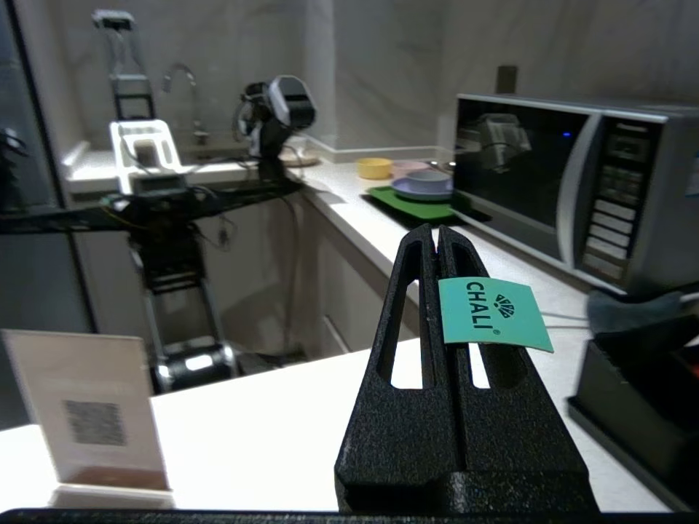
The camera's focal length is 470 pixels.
<question>What's the distance from my viewpoint to pixel (611, 40)?
A. 57.6 centimeters
B. 94.3 centimeters</question>
<answer>B.</answer>
<question>How far off is pixel (445, 105) from pixel (354, 248)?
A. 37.8 centimeters
B. 76.4 centimeters</question>
<answer>B.</answer>
<question>Which of pixel (354, 248) and pixel (445, 105) is at the front, depth-wise?
A. pixel (354, 248)
B. pixel (445, 105)</question>
<answer>A.</answer>
